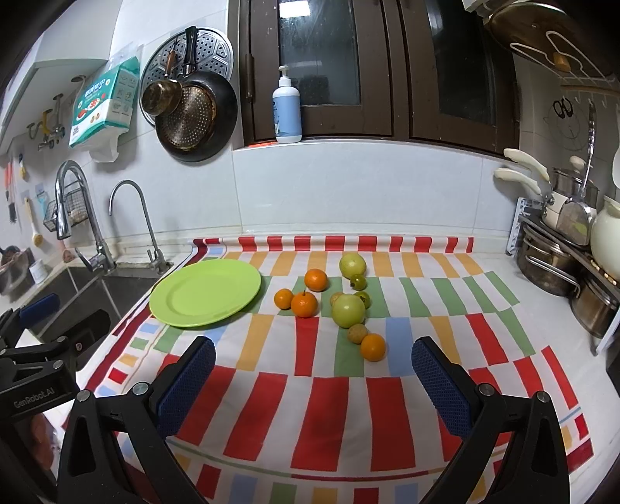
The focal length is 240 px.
1. Looking at the smooth orange at (304, 305), how wide is it?
0.040 meters.
2. Which object lies further away from the lens, the smooth orange at (304, 305) or the soap bottle at (287, 107)?
The soap bottle.
3. Camera-to-green plate at (203, 293) range?
0.420 meters.
